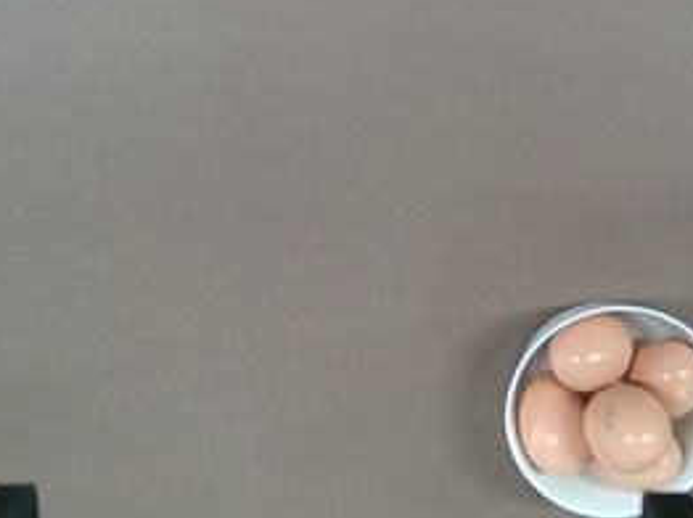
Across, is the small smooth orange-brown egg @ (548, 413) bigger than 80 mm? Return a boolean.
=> false
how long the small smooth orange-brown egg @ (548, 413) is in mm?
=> 51
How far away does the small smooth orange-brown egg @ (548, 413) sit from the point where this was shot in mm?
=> 534
